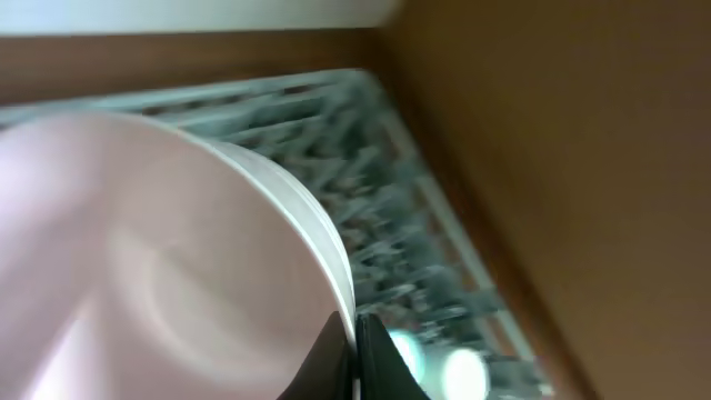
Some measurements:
**Question:** Find the depth of the pink bowl at (144, 256). Answer in a sentence.
**Answer:** By my estimate, the pink bowl at (144, 256) is 134 mm from the camera.

**Question:** Which object has the greater depth, the surface at (374, 200) or the surface at (163, 222)? Answer in a sentence.
**Answer:** Of the two, the surface at (374, 200) and the surface at (163, 222), the farther is the surface at (374, 200).

**Question:** The surface at (28, 306) — depth? Answer in a sentence.
**Answer:** The distance from the camera to the surface at (28, 306) comes out to 114 mm.

